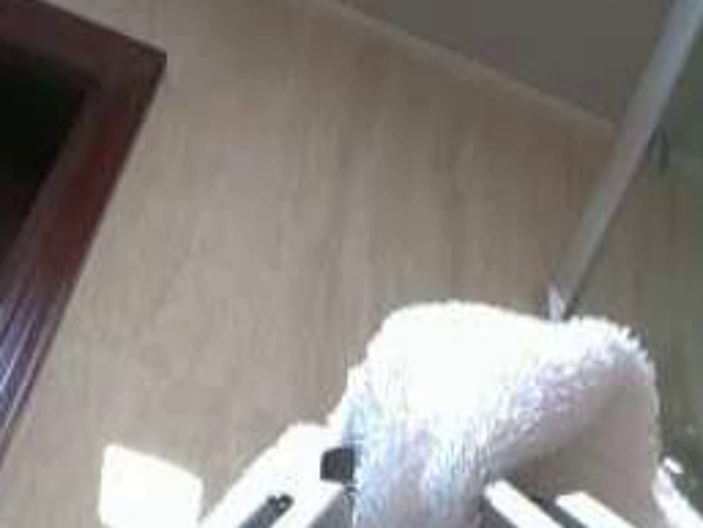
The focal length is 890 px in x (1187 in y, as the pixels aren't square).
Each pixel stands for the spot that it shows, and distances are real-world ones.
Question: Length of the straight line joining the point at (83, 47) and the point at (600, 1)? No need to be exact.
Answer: 73 centimetres

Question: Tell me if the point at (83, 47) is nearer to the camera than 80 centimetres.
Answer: no

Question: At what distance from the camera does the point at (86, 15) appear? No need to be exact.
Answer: 120 centimetres

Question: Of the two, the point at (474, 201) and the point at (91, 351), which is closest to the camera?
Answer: the point at (91, 351)

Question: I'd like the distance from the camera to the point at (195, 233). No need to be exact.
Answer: 103 centimetres

